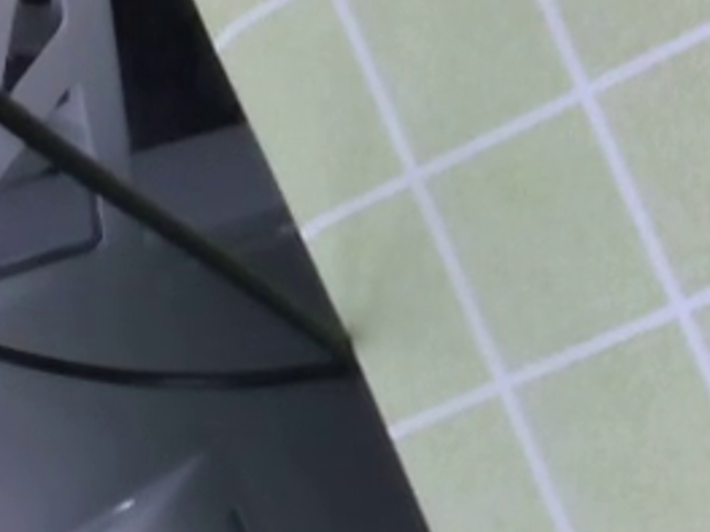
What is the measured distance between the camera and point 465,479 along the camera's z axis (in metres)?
0.341

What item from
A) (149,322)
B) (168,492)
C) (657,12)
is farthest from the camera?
(149,322)

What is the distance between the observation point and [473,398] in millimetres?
340

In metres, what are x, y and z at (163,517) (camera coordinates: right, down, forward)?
(-0.056, 0.073, 0.466)

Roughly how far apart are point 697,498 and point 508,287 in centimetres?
5.7

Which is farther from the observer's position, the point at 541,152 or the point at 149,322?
the point at 149,322

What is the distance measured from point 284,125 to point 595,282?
76 mm

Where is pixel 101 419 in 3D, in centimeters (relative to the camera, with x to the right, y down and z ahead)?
(-9.1, 5.5, 57.6)

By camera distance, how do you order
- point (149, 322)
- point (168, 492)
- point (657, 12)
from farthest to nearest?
point (149, 322)
point (168, 492)
point (657, 12)

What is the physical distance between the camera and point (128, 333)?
600 mm

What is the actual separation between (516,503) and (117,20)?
24.1cm

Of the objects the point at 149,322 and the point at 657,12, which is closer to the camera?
the point at 657,12

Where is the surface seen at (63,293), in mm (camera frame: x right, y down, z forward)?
(-103, 10, 572)

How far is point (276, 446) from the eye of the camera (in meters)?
0.649

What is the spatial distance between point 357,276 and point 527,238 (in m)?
0.038

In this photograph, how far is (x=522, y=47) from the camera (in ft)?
1.096

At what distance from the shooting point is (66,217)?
0.570m

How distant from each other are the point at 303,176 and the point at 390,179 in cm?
2.0

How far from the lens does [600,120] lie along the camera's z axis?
32.9 cm

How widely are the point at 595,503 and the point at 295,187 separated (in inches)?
3.66

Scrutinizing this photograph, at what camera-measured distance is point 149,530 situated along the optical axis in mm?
439

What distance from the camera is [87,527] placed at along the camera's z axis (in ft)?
1.795
